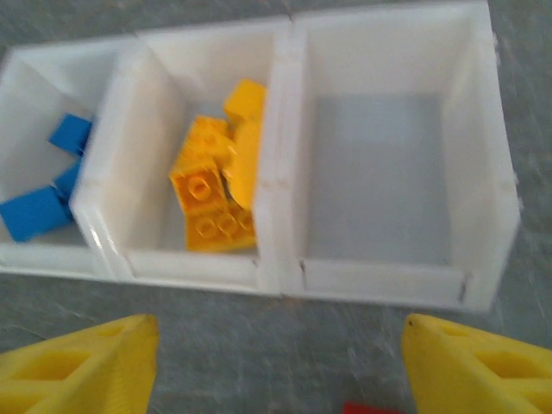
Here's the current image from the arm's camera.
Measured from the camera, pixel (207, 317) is 25 centimeters away.
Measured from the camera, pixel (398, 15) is 21 centimeters away.
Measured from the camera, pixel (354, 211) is 25 centimeters away.
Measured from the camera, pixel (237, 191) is 21 centimeters away.
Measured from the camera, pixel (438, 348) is 7 centimeters away.
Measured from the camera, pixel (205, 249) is 24 centimeters away.
